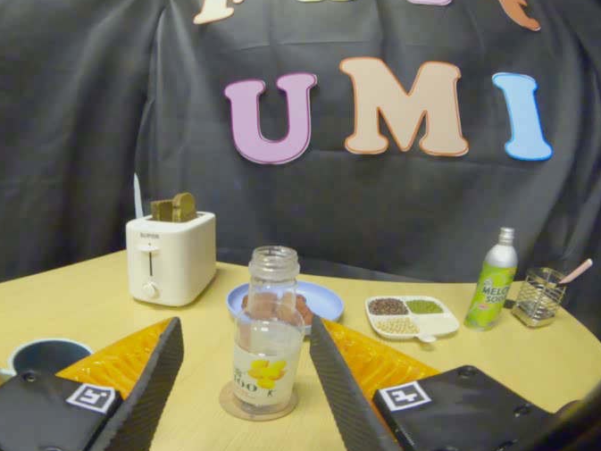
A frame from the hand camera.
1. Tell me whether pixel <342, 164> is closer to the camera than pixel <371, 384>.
No
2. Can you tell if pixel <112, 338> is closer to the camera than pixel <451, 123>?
Yes
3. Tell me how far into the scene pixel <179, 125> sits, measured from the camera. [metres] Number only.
0.918
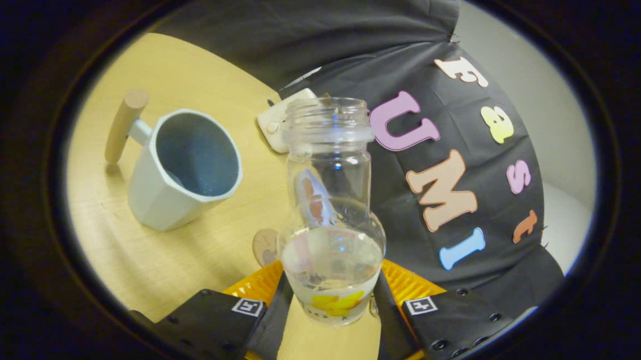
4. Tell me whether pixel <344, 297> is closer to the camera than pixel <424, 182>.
Yes
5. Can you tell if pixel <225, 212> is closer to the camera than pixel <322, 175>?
No
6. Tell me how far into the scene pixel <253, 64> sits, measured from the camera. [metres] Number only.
0.605
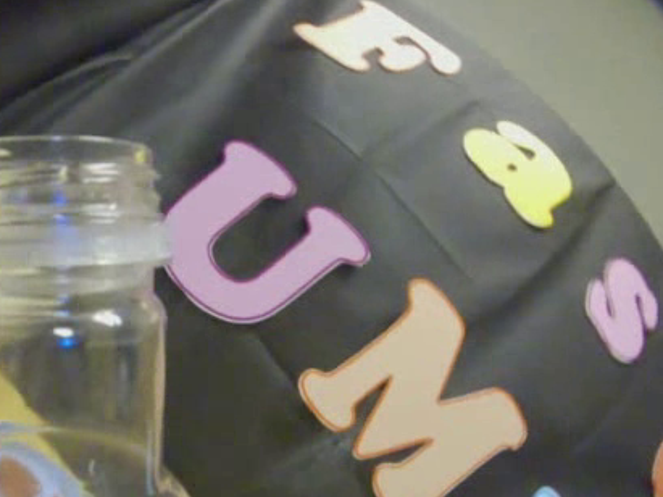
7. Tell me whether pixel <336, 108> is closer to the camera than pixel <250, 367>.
No
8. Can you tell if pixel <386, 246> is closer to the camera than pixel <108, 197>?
No
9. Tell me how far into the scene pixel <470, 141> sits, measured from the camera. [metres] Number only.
1.086
